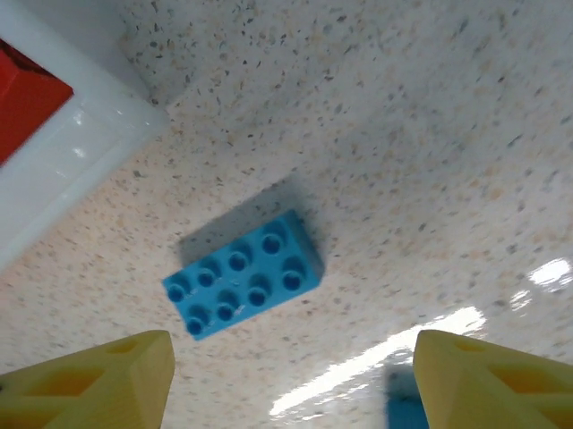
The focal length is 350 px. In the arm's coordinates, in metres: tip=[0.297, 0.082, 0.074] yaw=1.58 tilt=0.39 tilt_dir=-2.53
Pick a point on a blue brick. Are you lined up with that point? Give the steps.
Blue brick: pixel (269, 265)
Where the gripper would land: (319, 290)
Offset right in the image ≈ -0.020 m
Offset up in the image ≈ 0.010 m
Image right, in the arm's axes = (cos(yaw), sin(yaw)) = (cos(1.58), sin(1.58)) = (-0.009, 1.000)
Image up, in the arm's axes = (-sin(yaw), cos(yaw)) = (-1.000, -0.009)
Move = offset right × image right + offset up × image up = -0.020 × (-0.009, 1.000) + 0.010 × (-1.000, -0.009) = (-0.010, -0.020) m
Target = tip + move = (0.297, 0.082) + (-0.010, -0.020) = (0.287, 0.062) m
Length of the move = √((-0.010)² + (-0.020)²) = 0.022 m
Lined up (within 0.02 m)? 0.022 ≥ 0.02, so no
